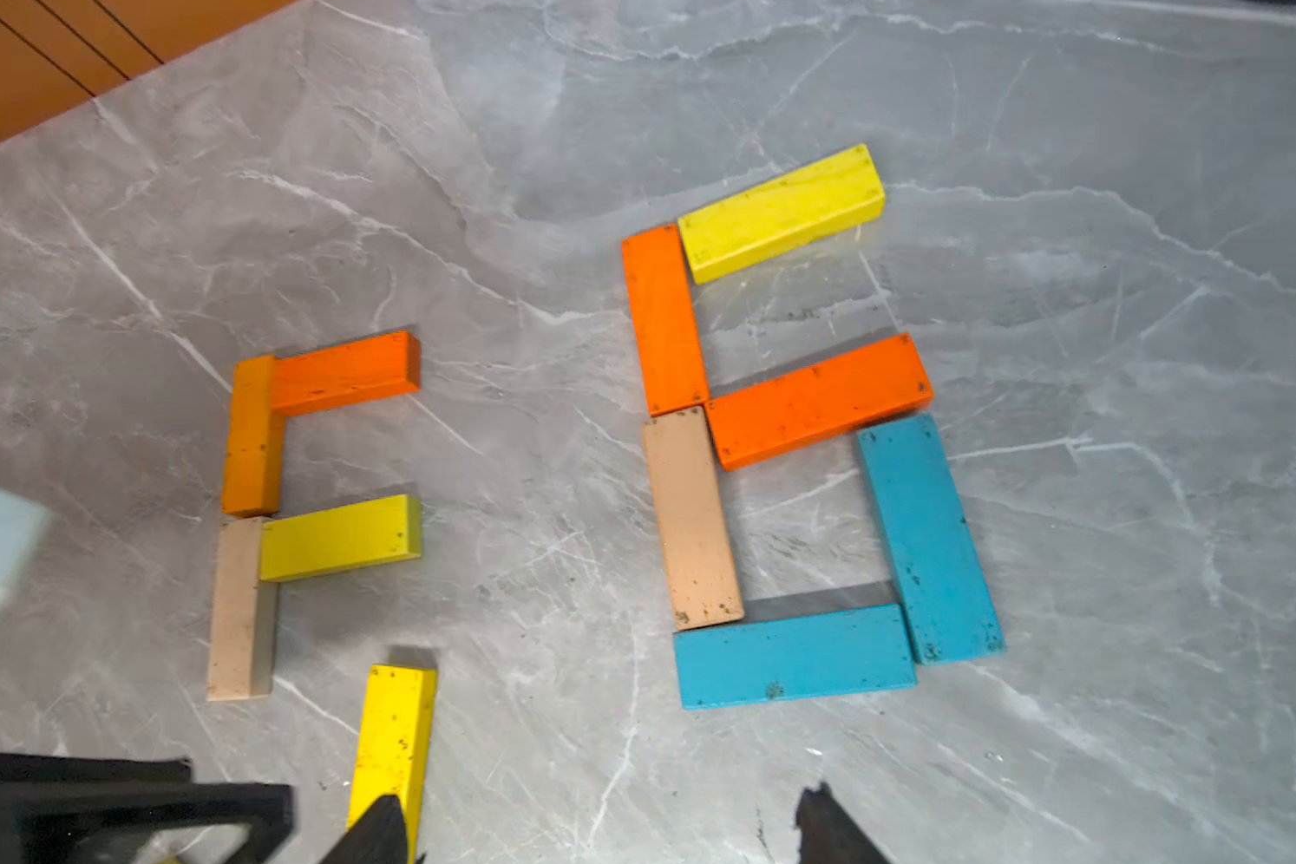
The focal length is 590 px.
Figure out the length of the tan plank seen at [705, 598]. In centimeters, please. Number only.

9.0

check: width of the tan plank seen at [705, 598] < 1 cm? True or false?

False.

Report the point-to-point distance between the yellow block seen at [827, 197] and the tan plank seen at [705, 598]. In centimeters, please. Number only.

18.2

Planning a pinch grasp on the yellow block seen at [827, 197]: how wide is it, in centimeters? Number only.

3.3

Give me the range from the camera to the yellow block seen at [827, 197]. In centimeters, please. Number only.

27.2

